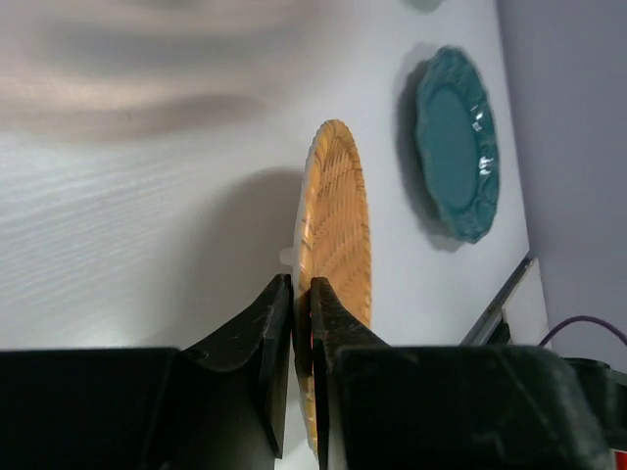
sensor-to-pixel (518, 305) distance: 23 inches
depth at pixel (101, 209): 6 inches
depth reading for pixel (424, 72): 15 inches
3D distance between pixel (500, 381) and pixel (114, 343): 7 inches
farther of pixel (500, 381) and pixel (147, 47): pixel (147, 47)
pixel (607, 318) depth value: 25 inches
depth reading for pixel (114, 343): 6 inches
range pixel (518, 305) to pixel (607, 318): 7 inches
